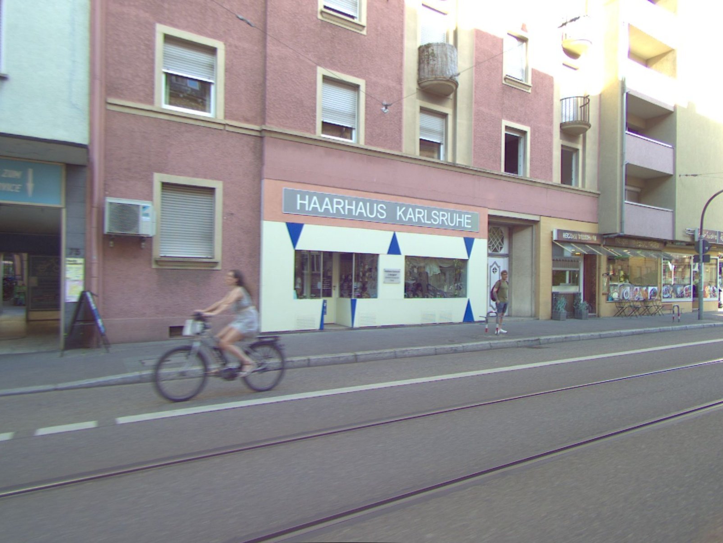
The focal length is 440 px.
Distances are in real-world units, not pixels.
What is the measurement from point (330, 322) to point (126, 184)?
616cm

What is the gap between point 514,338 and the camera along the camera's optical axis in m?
11.7

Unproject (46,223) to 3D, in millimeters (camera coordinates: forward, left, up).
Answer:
(12656, 9142, 1345)

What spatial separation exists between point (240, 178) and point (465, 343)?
262 inches

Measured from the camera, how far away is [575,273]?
18.8 metres

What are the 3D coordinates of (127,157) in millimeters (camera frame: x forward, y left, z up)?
(9449, 5034, 2351)

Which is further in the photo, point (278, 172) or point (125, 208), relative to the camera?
point (278, 172)

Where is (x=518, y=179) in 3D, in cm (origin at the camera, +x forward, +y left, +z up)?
(1617, -565, 317)

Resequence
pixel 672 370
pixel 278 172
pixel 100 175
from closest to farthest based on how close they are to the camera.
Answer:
pixel 672 370
pixel 100 175
pixel 278 172

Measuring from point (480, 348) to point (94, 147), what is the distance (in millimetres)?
9331

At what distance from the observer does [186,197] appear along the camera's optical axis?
10290 mm

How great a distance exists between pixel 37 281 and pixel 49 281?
33cm

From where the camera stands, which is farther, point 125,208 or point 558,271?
point 558,271

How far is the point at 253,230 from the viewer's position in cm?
1098

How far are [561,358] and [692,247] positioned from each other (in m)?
15.3

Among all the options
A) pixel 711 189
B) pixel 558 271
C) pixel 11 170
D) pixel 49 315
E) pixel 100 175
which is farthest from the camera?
pixel 711 189

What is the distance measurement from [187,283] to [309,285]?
21.3 meters

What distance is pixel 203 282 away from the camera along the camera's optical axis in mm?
10325

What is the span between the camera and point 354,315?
1241 centimetres

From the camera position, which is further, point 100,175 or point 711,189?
point 711,189

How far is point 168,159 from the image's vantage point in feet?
32.5

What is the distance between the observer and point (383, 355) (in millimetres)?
9326

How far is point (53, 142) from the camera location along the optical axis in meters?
7.92
